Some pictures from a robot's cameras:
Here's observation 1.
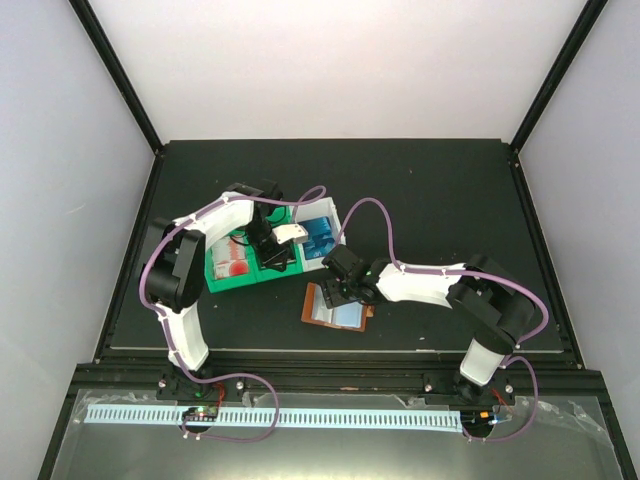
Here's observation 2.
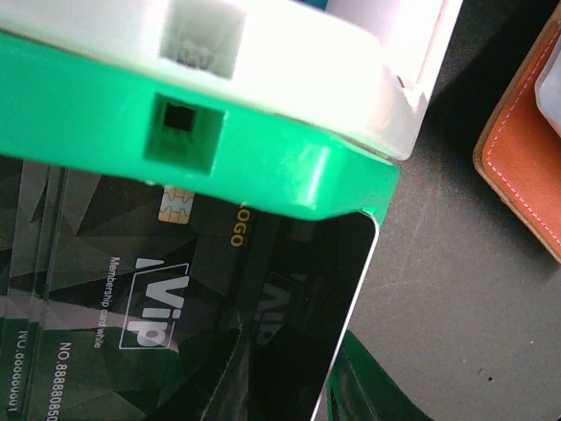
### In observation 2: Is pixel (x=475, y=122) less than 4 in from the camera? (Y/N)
N.

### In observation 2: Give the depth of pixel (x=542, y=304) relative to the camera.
The camera is 7.0 in from pixel (x=542, y=304).

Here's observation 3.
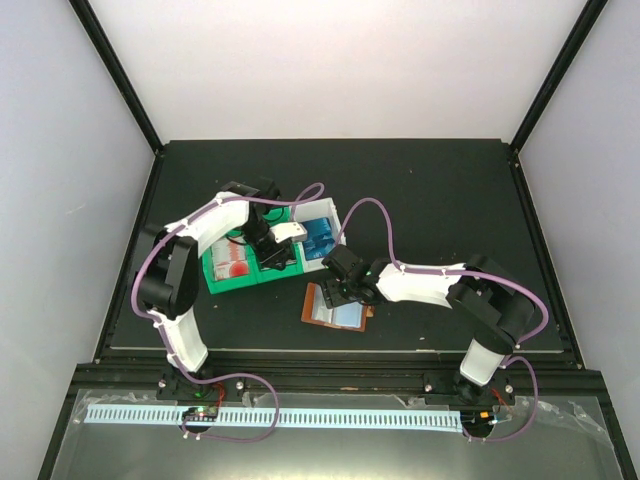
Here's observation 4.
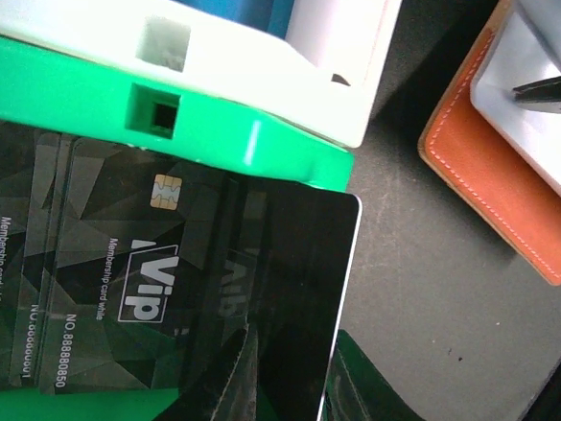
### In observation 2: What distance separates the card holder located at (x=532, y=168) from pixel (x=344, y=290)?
I get 3.6 in.

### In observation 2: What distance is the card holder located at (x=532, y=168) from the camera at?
Looks like 5.0 in.

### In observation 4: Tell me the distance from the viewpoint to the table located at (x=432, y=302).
Approximately 7.1 in.

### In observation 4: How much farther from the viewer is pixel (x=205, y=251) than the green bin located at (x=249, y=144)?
About 2.9 in.

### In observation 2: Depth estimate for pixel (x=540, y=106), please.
Looks like 4.6 in.

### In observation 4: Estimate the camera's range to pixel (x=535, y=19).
Its depth is about 5.9 in.

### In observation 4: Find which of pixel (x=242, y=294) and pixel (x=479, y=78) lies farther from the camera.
Pixel (x=479, y=78) is more distant.

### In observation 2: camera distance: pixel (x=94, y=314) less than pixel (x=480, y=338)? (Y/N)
Y.

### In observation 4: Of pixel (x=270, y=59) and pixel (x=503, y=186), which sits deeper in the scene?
My answer is pixel (x=503, y=186).

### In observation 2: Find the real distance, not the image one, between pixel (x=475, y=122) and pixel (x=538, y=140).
0.9 in

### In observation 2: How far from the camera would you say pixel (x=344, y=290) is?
Looks like 3.1 in.

